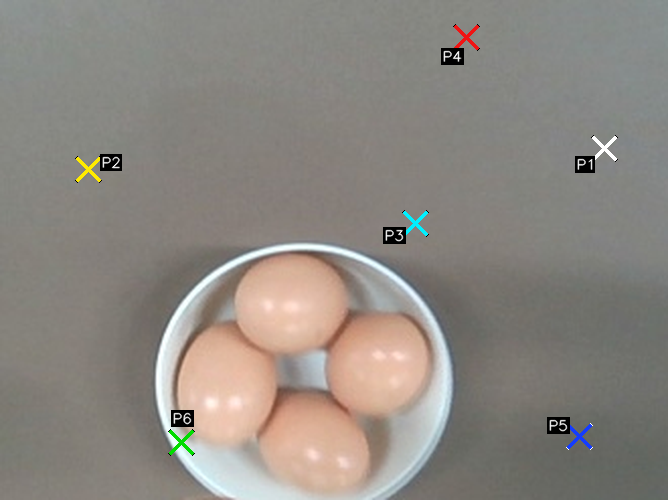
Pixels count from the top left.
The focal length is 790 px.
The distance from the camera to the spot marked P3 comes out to three hundred fifty millimetres.
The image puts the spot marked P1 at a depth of three hundred forty-eight millimetres.
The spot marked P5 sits three hundred seventy-four millimetres from the camera.
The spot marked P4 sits three hundred thirty-seven millimetres from the camera.
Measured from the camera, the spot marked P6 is three hundred fourteen millimetres away.
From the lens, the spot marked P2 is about three hundred thirty-eight millimetres away.
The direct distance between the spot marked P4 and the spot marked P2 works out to one hundred sixty-eight millimetres.
